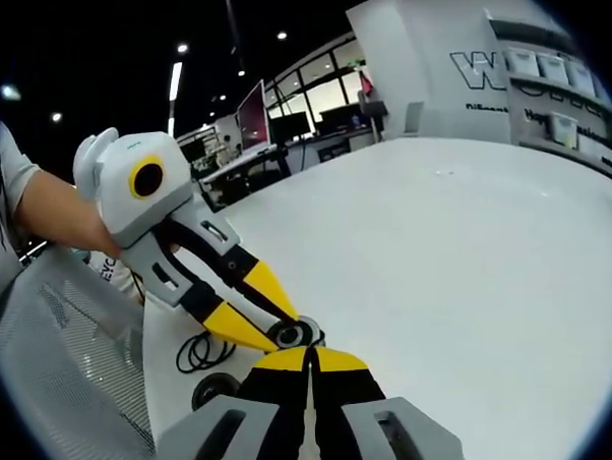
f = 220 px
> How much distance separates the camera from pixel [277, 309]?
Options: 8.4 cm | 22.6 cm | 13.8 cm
13.8 cm
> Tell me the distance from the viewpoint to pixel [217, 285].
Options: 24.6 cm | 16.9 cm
24.6 cm
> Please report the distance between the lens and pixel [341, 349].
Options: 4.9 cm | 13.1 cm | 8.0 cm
13.1 cm
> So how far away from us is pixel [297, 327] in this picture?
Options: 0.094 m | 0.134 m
0.134 m
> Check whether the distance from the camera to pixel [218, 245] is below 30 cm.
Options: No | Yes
Yes
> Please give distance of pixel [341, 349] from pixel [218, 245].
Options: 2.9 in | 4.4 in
4.4 in
